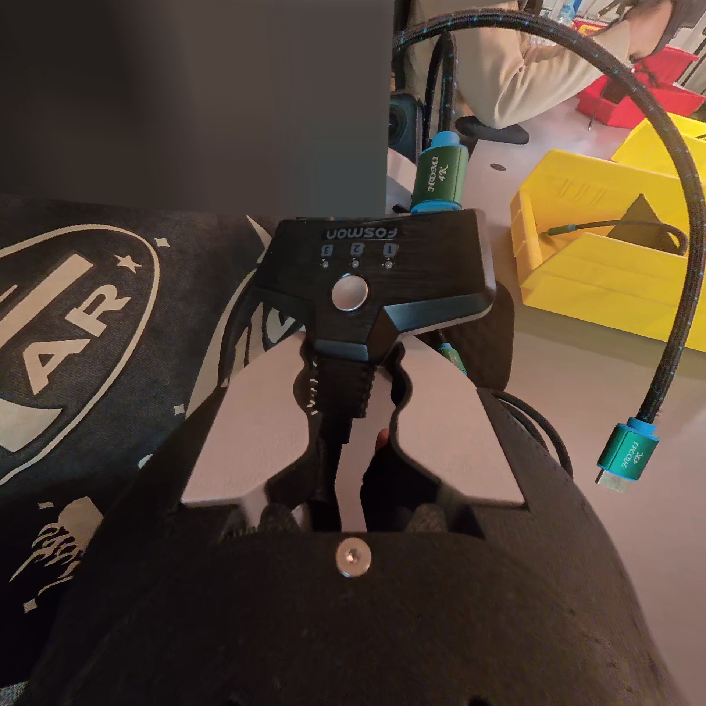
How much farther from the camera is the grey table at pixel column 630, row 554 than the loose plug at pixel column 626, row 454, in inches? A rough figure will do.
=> 3
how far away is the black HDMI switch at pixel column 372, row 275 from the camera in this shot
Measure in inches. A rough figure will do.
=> 4
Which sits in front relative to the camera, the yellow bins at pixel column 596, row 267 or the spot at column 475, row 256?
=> spot at column 475, row 256
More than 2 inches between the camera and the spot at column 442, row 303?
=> Yes.
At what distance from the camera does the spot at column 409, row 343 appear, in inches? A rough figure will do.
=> 5
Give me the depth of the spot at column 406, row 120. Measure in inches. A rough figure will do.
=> 9
